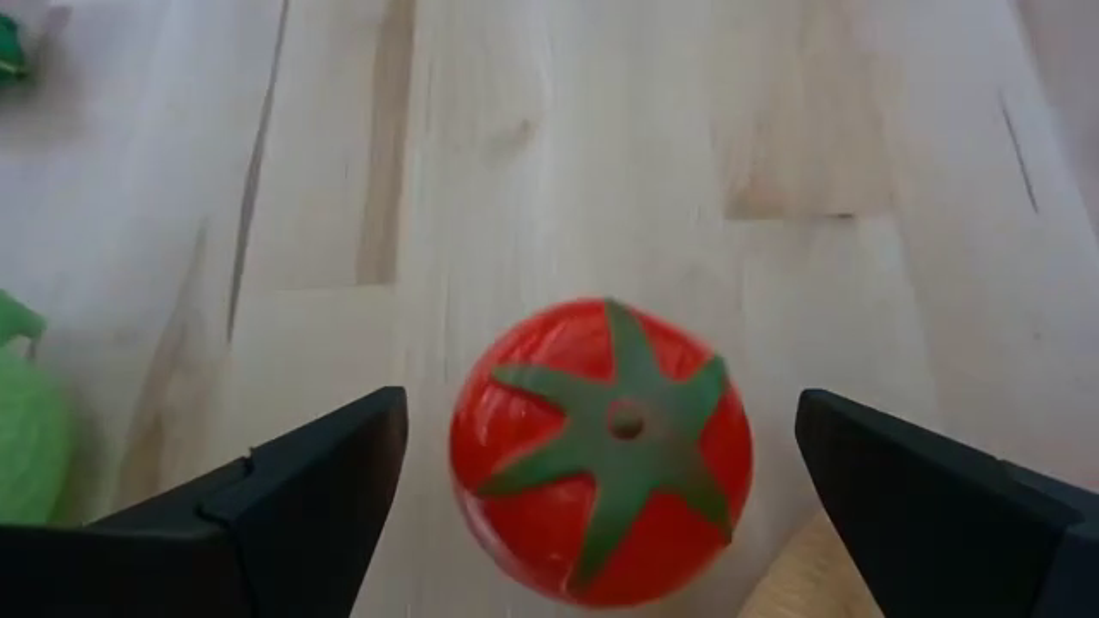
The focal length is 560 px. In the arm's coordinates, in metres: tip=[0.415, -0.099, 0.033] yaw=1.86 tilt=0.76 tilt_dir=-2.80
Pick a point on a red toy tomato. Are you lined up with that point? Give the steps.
Red toy tomato: pixel (601, 440)
Going straight down, the gripper lands at: (605, 411)
Offset right in the image ≈ -0.001 m
Offset up in the image ≈ -0.008 m
Image right, in the arm's axes = (cos(yaw), sin(yaw)) = (cos(1.86), sin(1.86)) = (-0.285, 0.958)
Image up, in the arm's axes = (-sin(yaw), cos(yaw)) = (-0.958, -0.285)
Move = offset right × image right + offset up × image up = -0.001 × (-0.285, 0.958) + (-0.008) × (-0.958, -0.285) = (0.008, 0.001) m
Goal = tip + move = (0.415, -0.099) + (0.008, 0.001) = (0.423, -0.098) m
Length of the move = √(0.008² + 0.001²) = 0.008 m
Lined up (within 0.02 m)? 0.008 < 0.02, so yes
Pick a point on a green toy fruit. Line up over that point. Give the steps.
Green toy fruit: pixel (36, 428)
Going straight down, the gripper lands at: (605, 411)
Offset right in the image ≈ -0.142 m
Offset up in the image ≈ 0.004 m
Image right, in the arm's axes = (cos(yaw), sin(yaw)) = (cos(1.86), sin(1.86)) = (-0.285, 0.958)
Image up, in the arm's axes = (-sin(yaw), cos(yaw)) = (-0.958, -0.285)
Move = offset right × image right + offset up × image up = -0.142 × (-0.285, 0.958) + 0.004 × (-0.958, -0.285) = (0.037, -0.137) m
Goal = tip + move = (0.415, -0.099) + (0.037, -0.137) = (0.452, -0.236) m
Length of the move = √(0.037² + (-0.137)²) = 0.142 m
Lined up already (within 0.02 m)? 0.142 ≥ 0.02, so no
